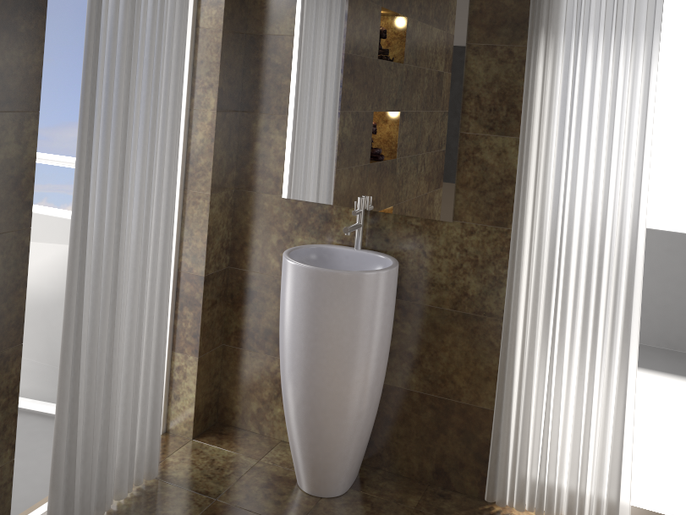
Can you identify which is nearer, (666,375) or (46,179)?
(46,179)

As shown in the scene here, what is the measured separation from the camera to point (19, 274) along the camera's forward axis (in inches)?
89.0

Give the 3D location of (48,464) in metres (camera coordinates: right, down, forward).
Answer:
(-1.18, 0.81, 3.17)

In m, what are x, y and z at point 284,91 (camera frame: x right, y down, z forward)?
(-0.26, -0.72, 3.17)

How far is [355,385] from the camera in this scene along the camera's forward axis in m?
2.88

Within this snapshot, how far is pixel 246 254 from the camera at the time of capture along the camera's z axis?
3.38 m

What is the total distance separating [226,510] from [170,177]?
4.04ft

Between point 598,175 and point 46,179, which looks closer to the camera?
point 598,175

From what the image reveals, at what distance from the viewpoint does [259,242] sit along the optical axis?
11.0ft

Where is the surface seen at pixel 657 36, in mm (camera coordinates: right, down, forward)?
(1142, -786, 2556)

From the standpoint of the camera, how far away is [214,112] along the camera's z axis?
309 centimetres

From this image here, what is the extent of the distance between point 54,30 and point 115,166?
3.74 feet

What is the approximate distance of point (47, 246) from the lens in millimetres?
3395

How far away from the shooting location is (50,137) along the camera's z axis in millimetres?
3288

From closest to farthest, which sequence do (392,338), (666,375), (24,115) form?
(24,115) → (392,338) → (666,375)

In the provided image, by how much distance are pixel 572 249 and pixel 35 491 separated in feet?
7.25

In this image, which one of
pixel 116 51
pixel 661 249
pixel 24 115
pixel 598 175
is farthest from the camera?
pixel 661 249

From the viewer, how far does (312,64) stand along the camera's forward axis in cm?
309

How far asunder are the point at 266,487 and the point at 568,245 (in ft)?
4.91

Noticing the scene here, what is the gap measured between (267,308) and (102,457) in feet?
3.08

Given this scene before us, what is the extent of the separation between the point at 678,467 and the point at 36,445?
283 cm

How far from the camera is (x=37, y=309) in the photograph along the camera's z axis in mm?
3467

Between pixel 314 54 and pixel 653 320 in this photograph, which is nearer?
pixel 314 54
